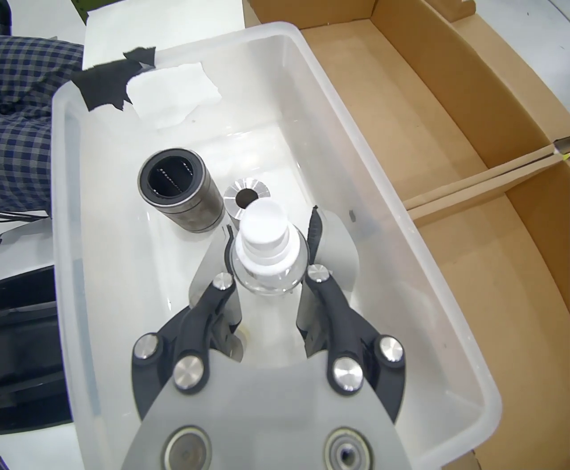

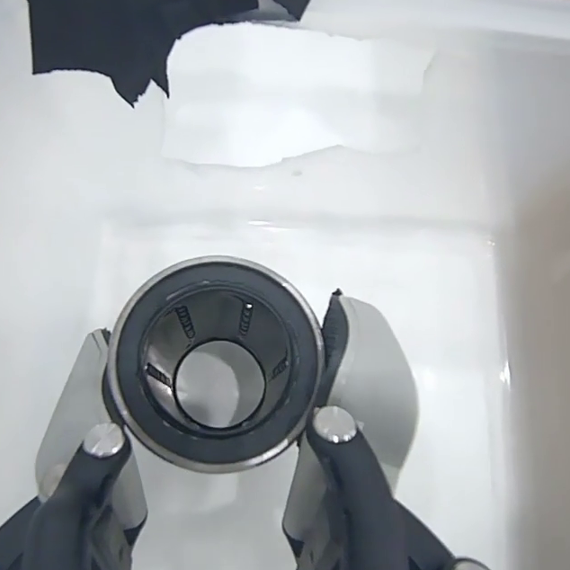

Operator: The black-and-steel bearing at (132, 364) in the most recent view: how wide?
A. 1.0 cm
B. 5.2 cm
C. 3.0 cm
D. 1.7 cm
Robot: B
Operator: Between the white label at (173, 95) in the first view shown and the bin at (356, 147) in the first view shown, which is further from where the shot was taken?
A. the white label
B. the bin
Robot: A
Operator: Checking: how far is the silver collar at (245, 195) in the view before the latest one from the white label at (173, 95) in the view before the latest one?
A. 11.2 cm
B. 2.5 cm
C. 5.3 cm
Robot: A
